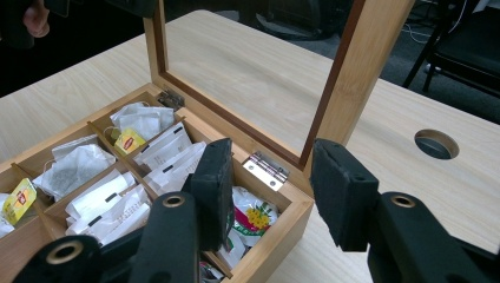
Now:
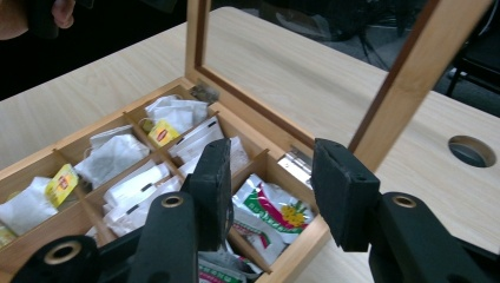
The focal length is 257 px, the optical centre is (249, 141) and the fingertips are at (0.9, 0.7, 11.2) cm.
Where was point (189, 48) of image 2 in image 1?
[151, 55]
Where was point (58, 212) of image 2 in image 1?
[15, 229]
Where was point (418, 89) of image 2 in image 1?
[356, 92]
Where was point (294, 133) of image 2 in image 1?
[256, 136]
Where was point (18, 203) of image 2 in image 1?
out of view
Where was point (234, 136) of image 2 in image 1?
[200, 140]
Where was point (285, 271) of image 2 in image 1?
[246, 275]
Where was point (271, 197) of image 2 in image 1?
[237, 200]
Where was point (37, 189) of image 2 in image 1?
out of view
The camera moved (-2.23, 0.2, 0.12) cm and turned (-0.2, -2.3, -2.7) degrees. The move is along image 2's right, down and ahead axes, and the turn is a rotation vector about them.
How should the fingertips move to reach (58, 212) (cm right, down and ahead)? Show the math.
Match in image 1: (15, 229)
Lens distortion: small
With the camera's turn undone = (15, 229) rotated by (0.2, 2.3, 2.7) degrees = (30, 214)
Parallax in x = 30 - 58 = -28 px
Pixels from centre = 30 - 249 = -219 px
Depth = (focal length * move right - pixels from centre * move ahead) / parallax = (257 * (-2.23) - (-219) * 0.12) / (-28) = (-573.11 - (-26.28)) / (-28) = -546.83 / (-28) = 19.5 cm
Right of the camera: about -14.7 cm
Down from the camera: about 5.5 cm
Offset = (right, down, depth) - fingertips = (-14.7, 5.5, 19.5) - (0.9, 0.7, 11.2) = (-15.6, 4.8, 8.3) cm
Would the fingertips close on that exact spot? no
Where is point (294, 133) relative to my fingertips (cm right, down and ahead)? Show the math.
Match in image 1: (256, 136)
Lens distortion: small
With the camera's turn undone = (256, 136) rotated by (0.2, 2.3, 2.7) degrees = (267, 136)
Parallax in x = 267 - 294 = -27 px
Pixels from centre = 267 - 249 = 18 px
Depth = (focal length * move right - pixels from centre * move ahead) / parallax = (257 * (-2.23) - 18 * 0.12) / (-27) = (-573.11 - 2.16) / (-27) = -575.27 / (-27) = 21.3 cm
Right of the camera = (x - centre x) * depth / focal length = (294 - 249) * 21.3 / 257 = 3.7 cm
Down from the camera = (y - centre y) * depth / focal length = (133 - 141) * 21.3 / 257 = -0.7 cm
Offset = (right, down, depth) - fingertips = (3.7, -0.7, 21.3) - (0.9, 0.7, 11.2) = (2.8, -1.4, 10.1) cm
Would the fingertips close on that exact spot? no
